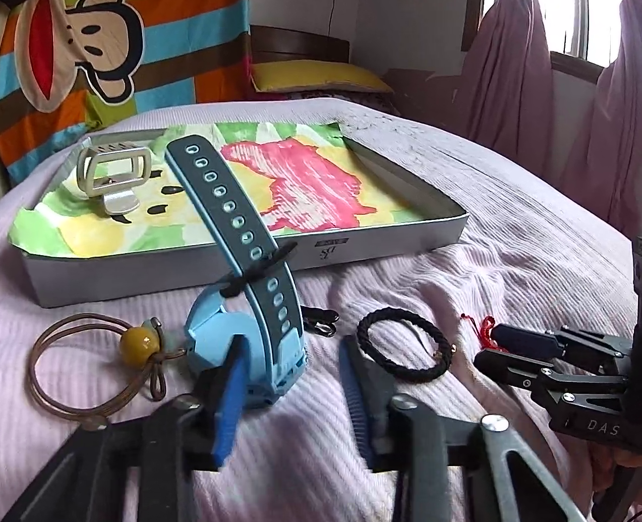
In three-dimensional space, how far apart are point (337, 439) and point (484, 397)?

around 9.3 cm

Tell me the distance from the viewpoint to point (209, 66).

around 118.0 cm

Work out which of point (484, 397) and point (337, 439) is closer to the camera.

point (337, 439)

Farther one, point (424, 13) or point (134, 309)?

point (424, 13)

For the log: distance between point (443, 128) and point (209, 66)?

around 110.7 cm

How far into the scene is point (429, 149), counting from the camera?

around 47.6 cm

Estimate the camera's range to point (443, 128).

around 121.7 cm

